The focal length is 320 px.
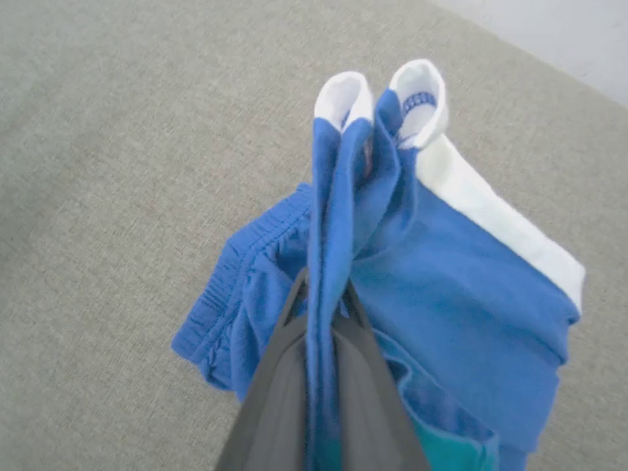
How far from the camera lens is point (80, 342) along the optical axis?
0.572ft

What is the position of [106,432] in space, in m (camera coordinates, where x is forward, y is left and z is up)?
(0.166, 0.108, -0.103)

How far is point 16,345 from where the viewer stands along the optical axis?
17.5cm

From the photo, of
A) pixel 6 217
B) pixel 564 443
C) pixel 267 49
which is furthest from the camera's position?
pixel 267 49

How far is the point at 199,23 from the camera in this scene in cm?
24.1

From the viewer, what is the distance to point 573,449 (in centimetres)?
16.3

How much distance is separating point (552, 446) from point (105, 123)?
12.63 inches

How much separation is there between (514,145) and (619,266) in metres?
0.10

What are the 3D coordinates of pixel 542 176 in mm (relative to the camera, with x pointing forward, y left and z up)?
(218, -159, 41)

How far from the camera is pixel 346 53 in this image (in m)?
0.24

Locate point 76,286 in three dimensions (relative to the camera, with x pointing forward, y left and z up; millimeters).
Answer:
(180, 132, -28)

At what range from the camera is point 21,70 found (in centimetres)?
21.9

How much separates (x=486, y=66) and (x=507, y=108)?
0.05 m

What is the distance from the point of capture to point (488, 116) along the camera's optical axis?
234 mm

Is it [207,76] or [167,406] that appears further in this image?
[207,76]

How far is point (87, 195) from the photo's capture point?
0.19 meters

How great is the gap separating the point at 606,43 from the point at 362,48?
12.24 inches

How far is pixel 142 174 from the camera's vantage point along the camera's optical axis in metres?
0.20

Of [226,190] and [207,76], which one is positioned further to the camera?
[207,76]

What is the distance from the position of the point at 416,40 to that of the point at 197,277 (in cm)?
24.9

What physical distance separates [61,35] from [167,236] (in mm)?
184

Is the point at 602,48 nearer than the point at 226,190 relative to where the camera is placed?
No

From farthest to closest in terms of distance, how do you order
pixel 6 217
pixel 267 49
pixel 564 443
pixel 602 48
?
pixel 602 48 → pixel 267 49 → pixel 6 217 → pixel 564 443
